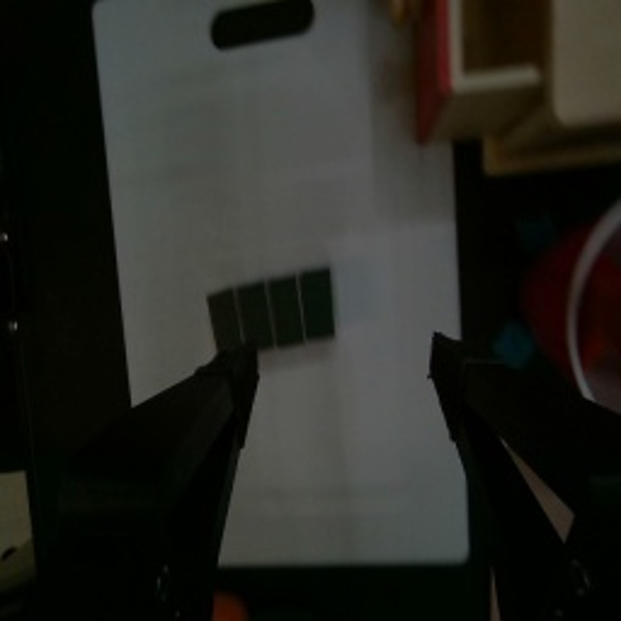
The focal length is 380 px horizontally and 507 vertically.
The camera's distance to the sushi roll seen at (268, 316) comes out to 255 mm.
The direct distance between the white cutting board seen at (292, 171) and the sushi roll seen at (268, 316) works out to 89 mm.
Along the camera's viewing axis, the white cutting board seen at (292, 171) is 286 mm out.
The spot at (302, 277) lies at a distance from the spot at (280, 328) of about 30 mm.
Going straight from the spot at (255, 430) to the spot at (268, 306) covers 92 mm.
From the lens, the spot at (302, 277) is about 252 mm away.
